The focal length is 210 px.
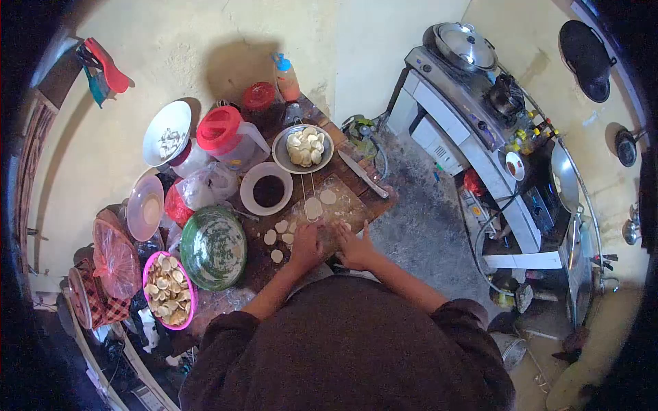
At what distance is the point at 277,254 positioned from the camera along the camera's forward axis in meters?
0.576

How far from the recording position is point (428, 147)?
1496 mm

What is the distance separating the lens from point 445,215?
1437 millimetres

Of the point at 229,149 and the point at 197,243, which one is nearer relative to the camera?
the point at 229,149

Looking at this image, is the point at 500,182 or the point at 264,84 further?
the point at 500,182

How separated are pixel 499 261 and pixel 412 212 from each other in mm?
893

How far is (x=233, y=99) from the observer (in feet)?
1.857

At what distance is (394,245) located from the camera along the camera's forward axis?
139.1 centimetres

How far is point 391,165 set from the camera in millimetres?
1521

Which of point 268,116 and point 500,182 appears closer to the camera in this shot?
point 268,116

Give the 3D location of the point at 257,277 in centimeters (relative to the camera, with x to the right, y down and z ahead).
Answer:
(-22.6, 22.8, 57.0)

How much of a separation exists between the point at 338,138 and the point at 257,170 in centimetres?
28.4

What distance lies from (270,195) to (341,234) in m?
0.237

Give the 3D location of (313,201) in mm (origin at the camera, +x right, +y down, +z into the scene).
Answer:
(-58, 5, 611)

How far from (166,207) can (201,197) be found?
0.145 metres

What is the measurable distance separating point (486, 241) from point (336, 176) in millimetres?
1418

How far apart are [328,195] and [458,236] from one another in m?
1.283

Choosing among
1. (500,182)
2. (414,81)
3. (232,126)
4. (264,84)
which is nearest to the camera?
(232,126)

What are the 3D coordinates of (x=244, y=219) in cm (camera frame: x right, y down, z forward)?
(-27.1, 6.0, 60.7)

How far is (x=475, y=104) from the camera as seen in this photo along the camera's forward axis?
842 millimetres

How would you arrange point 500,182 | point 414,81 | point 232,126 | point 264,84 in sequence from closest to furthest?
point 232,126
point 264,84
point 500,182
point 414,81

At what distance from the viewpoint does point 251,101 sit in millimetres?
578

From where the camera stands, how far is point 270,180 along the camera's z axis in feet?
1.988
